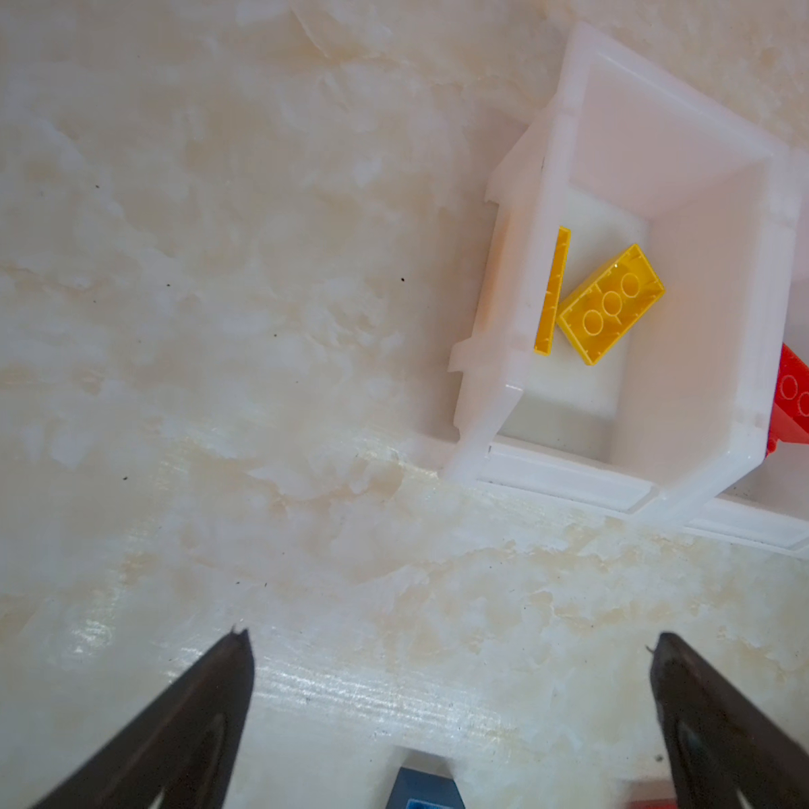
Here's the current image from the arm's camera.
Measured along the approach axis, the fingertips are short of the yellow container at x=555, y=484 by 116 mm.
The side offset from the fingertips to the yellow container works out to 52 mm to the right.
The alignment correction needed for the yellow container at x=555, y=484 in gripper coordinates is 52 mm to the right and 46 mm down.
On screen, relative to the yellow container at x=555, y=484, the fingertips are lower.
